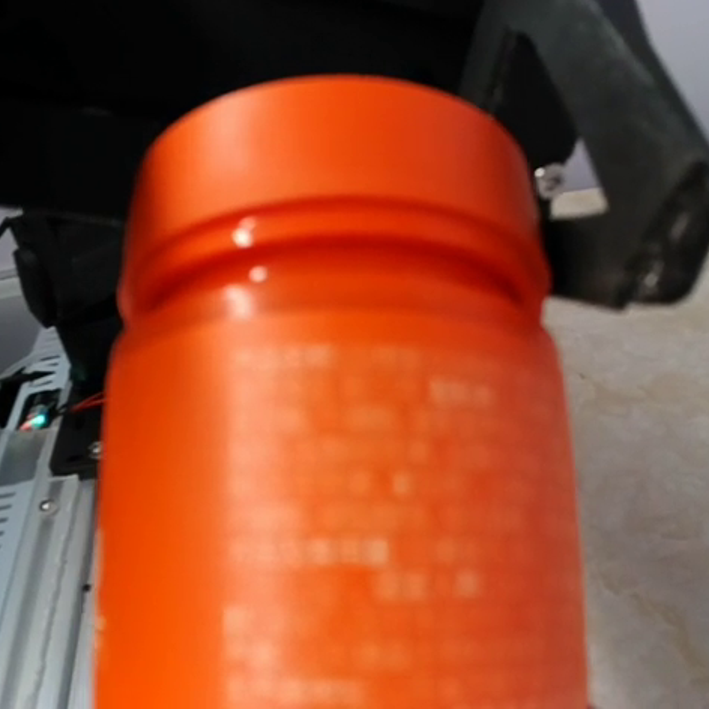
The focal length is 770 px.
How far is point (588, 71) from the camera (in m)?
0.092
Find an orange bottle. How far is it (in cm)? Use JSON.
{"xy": [340, 527], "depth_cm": 5.7}
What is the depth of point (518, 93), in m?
0.121
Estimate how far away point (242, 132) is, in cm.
7.2
